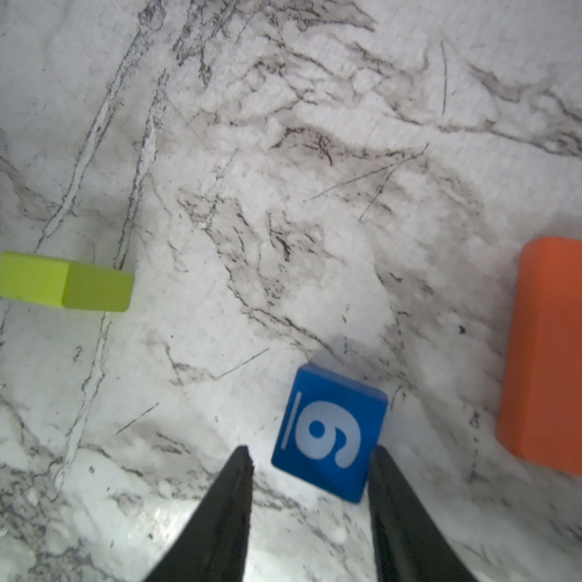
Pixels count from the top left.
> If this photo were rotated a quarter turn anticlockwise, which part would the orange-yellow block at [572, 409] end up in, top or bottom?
top
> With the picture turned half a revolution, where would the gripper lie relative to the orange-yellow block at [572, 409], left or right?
right
